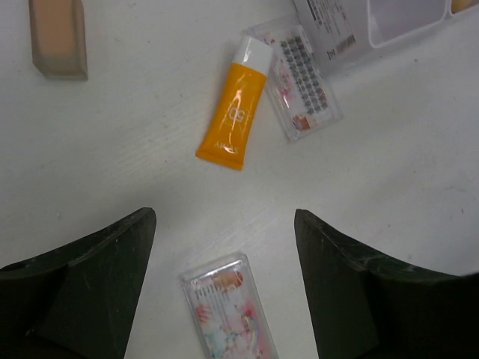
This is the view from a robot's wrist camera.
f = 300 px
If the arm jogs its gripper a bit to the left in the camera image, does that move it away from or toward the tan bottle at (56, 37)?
toward

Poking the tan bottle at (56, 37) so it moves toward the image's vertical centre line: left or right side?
left

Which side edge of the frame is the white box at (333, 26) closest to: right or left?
right

